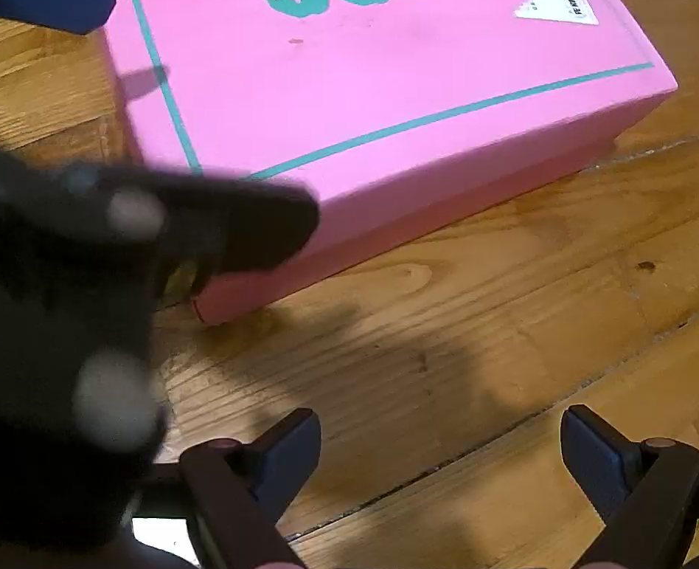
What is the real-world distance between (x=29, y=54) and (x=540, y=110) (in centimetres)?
36.7

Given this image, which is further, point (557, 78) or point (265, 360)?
point (265, 360)

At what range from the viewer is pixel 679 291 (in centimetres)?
39.5

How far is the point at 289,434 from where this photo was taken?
119 millimetres

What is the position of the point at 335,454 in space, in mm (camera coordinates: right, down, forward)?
(-10, 99, 315)

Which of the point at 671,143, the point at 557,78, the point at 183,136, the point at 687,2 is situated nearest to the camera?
the point at 183,136

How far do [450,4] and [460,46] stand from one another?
0.101ft

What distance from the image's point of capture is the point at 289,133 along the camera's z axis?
0.754 feet

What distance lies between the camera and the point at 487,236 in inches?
14.63

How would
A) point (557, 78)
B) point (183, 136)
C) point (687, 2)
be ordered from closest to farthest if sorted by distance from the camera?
1. point (183, 136)
2. point (557, 78)
3. point (687, 2)

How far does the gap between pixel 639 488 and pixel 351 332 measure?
26.8cm

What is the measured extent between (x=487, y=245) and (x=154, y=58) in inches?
9.68

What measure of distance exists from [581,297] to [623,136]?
16.3 cm

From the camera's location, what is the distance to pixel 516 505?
323 millimetres

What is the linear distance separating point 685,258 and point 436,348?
9.60 inches

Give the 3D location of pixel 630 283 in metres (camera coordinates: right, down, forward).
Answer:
(0.214, -0.002, 0.386)

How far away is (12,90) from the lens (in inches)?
13.29

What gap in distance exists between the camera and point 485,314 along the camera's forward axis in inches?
14.02

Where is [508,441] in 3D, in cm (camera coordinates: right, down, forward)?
(10.0, 10.1, 33.4)

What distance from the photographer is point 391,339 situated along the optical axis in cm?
34.1

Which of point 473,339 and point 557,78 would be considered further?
point 473,339

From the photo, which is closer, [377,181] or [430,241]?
[377,181]

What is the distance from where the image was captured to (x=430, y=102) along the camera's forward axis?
248 mm
